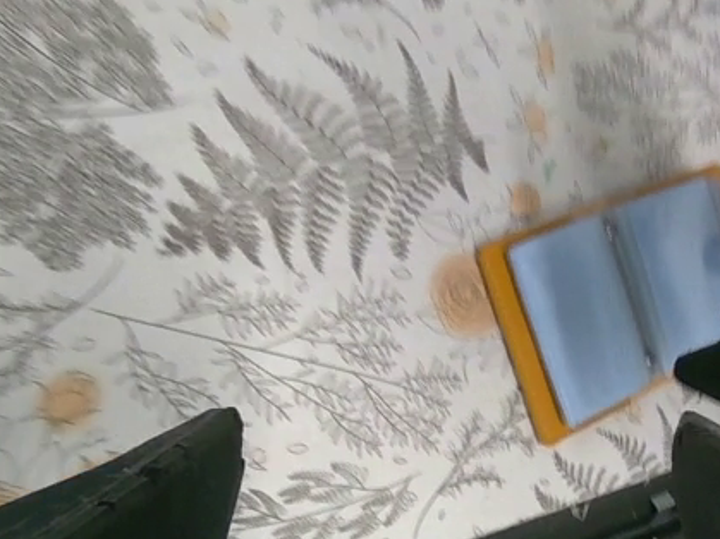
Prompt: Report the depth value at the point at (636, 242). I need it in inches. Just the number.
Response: 14

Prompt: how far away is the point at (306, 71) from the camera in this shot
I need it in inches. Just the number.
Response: 13

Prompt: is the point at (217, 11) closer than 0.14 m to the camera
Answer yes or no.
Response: No.

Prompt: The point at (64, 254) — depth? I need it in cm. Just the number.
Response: 29

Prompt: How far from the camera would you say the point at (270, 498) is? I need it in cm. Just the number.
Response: 30

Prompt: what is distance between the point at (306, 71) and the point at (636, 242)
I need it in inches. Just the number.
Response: 7

